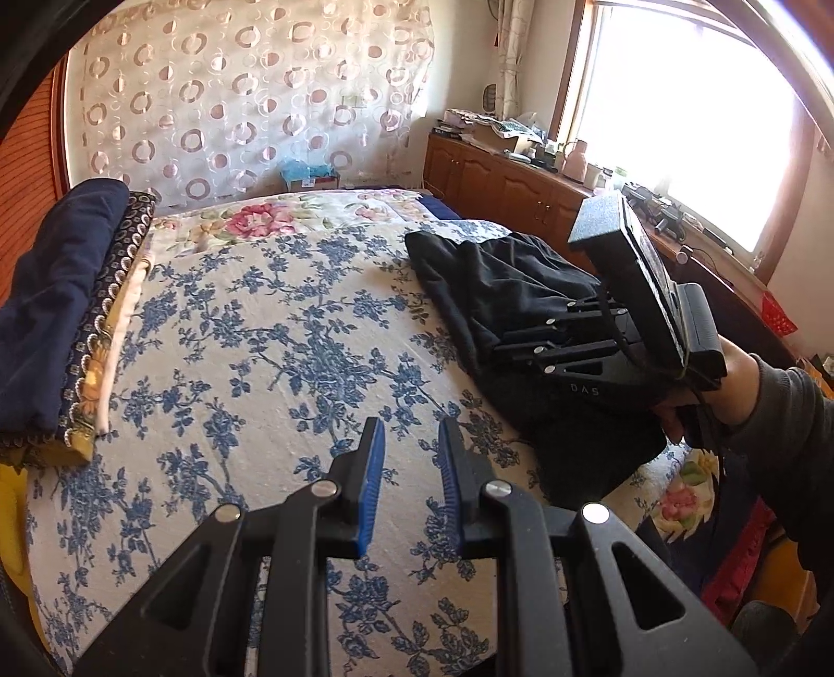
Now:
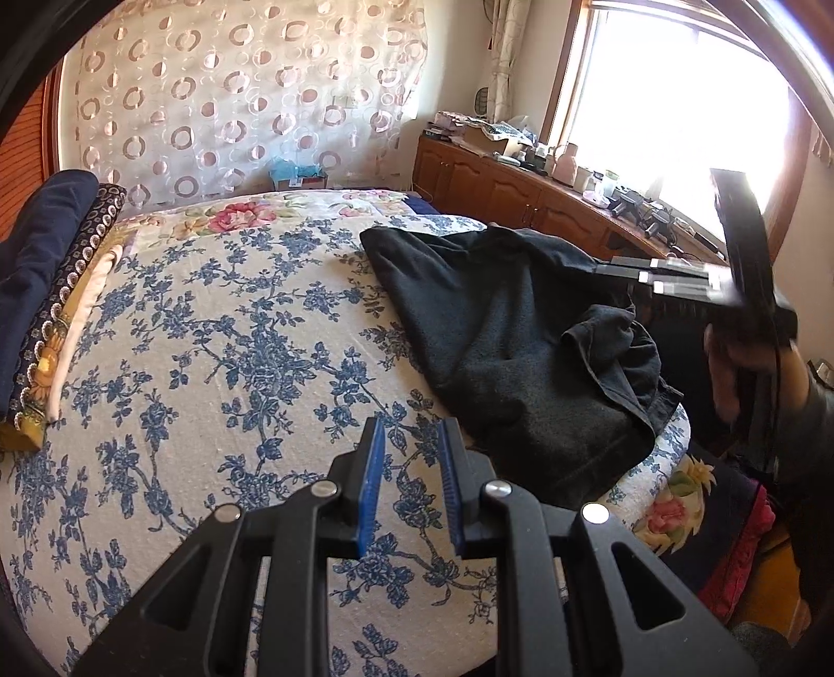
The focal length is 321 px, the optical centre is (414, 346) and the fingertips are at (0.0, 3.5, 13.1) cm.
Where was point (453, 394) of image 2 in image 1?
[499, 394]
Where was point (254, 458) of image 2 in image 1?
[328, 458]
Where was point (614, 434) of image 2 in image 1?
[637, 427]
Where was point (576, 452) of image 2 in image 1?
[605, 441]
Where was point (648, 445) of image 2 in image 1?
[664, 436]
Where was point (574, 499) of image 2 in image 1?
[594, 490]
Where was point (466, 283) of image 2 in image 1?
[504, 290]
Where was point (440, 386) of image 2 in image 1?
[487, 386]
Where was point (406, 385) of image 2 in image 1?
[457, 386]
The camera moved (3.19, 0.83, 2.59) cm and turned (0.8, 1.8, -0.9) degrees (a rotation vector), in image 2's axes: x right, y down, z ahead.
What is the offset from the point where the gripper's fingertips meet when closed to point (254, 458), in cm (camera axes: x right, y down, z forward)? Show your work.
Match in image 1: (328, 458)
Lens distortion: too large to triangulate
Depth by eye ≈ 16.4 cm
Right of the camera ≈ -9.4 cm
Down from the camera ≈ 6.6 cm
From the fingertips = (right, down, depth) - fingertips = (-9.4, 6.6, 16.4) - (0.0, 3.5, 13.1) = (-9.4, 3.1, 3.3) cm
Between the fingers? no
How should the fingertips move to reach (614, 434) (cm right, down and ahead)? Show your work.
Match in image 1: (637, 427)
Lens distortion: too large to triangulate
Depth by eye ≈ 18.2 cm
Right of the camera ≈ 13.7 cm
Down from the camera ≈ 6.0 cm
From the fingertips = (right, down, depth) - fingertips = (13.7, 6.0, 18.2) - (0.0, 3.5, 13.1) = (13.7, 2.5, 5.1) cm
Between the fingers? no
